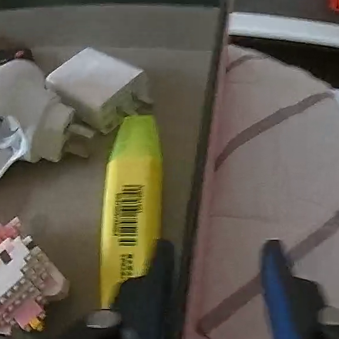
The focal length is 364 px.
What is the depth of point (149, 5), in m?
0.223
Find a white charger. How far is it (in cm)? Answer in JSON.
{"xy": [99, 90], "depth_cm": 18.7}
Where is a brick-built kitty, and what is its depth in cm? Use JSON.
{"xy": [5, 281], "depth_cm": 11.6}
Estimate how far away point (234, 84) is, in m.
0.226
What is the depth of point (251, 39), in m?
0.838
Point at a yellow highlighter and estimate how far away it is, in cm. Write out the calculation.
Location: (132, 199)
Edges: (101, 209), (162, 212)
Apparent size = √((162 - 101)² + (212 - 209)²) = 61 px
Actual size ≈ 2.7 cm
Depth = focal length × actual size / apparent size = 364 × 2.7 / 61 = 16.1 cm
